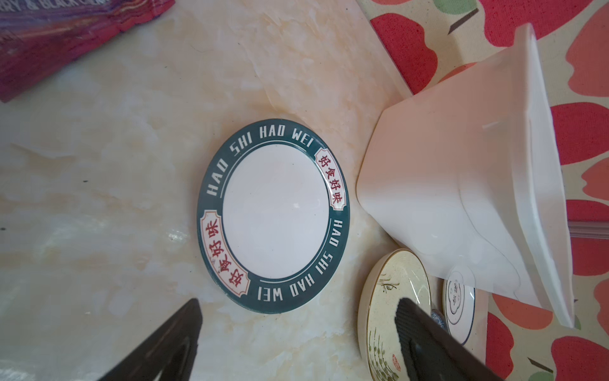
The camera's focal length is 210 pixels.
<question>Suppose the picture is rotated 270 degrees counterclockwise. Is the cream plate seen at (396, 279) then in the top or bottom half?
a) top
b) bottom</question>
<answer>b) bottom</answer>
<question>Viewed in portrait after a clockwise quarter-turn, does the cream plate seen at (396, 279) lie toward the bottom or top?
a) top
b) bottom</question>
<answer>b) bottom</answer>
